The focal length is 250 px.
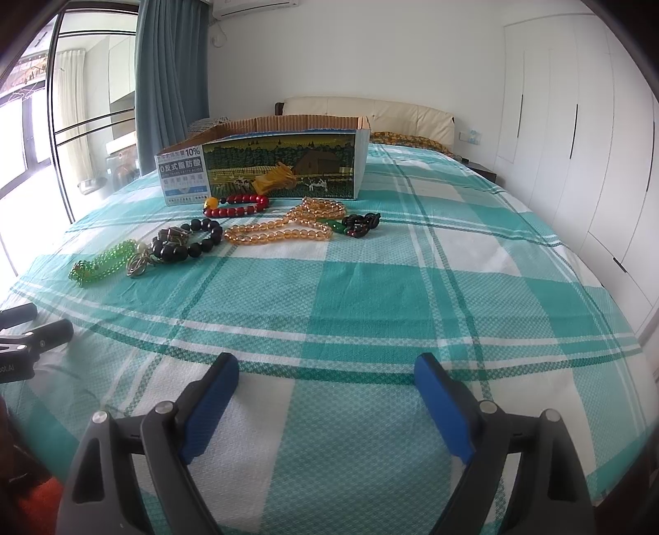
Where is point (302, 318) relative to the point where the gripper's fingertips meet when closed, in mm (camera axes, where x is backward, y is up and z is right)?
(-16, 17, -14)

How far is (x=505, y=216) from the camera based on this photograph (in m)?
0.280

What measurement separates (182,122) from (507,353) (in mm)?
2282

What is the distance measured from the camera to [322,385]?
11.2 cm

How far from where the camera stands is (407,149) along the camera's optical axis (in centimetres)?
64.9

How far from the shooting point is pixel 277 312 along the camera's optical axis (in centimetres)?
14.9

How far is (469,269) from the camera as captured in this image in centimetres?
18.2

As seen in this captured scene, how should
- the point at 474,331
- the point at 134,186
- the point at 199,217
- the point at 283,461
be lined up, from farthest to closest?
1. the point at 134,186
2. the point at 199,217
3. the point at 474,331
4. the point at 283,461

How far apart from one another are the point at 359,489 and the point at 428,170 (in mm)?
507

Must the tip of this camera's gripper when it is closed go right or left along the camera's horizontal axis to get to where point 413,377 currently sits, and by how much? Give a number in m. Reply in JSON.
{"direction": "right", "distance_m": 0.043}

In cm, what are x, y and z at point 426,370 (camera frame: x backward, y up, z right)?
(-9.5, -3.5, 4.2)

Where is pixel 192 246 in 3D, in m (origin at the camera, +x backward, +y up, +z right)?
(-0.190, 0.032, -0.111)

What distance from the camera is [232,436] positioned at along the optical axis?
0.090 m

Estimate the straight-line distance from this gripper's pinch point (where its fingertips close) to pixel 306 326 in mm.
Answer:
21

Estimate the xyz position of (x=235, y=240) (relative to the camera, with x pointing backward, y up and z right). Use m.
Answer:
(-0.213, 0.040, -0.079)

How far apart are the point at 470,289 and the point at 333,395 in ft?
0.414

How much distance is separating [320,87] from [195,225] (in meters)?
2.510

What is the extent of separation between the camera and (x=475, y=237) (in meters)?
0.228

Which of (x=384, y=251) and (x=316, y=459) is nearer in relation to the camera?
(x=316, y=459)

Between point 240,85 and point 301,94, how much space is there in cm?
67.4

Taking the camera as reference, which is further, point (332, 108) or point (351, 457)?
point (332, 108)

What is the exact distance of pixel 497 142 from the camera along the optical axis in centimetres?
200.2

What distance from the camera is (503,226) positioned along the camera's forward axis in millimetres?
256

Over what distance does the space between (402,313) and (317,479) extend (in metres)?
0.104

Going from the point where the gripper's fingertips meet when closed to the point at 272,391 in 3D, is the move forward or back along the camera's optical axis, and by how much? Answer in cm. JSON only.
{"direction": "back", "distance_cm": 2.0}

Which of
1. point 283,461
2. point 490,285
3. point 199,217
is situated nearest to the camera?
point 283,461

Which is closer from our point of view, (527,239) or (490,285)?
(490,285)
